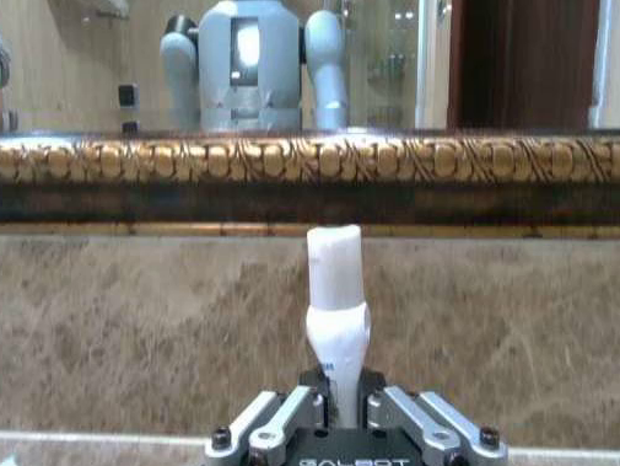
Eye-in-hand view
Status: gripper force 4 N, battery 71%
How far does the point near column 333, row 284 lie from the point of view of this shot? Measure in centimeters. Roughly is fine.
20 centimeters
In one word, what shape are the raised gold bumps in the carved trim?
Round
Work out how far the spot at pixel column 73, row 139 is from the camera's viewpoint. Measure in centimeters. Roughly is fine.
29 centimeters
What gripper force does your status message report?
4 N
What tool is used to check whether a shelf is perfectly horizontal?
A spirit level
What's the distance to the spot at pixel column 249, row 354 from the camera position? Measure in centimeters. Roughly is fine.
30 centimeters
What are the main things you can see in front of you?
A framed mirror, a tiled wall and a white object in the gripper
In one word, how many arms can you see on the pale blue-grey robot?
Two
